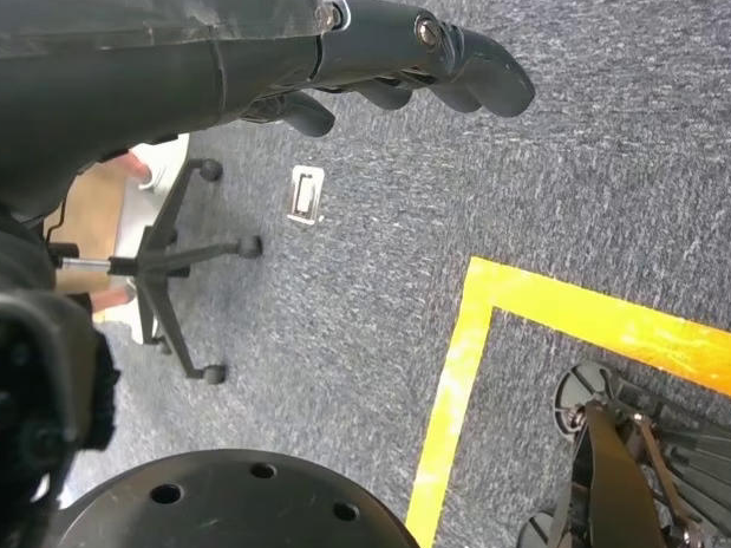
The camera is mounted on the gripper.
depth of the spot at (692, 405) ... 53.1 centimetres.
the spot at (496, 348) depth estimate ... 74.7 centimetres.
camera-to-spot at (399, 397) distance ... 90.2 centimetres.
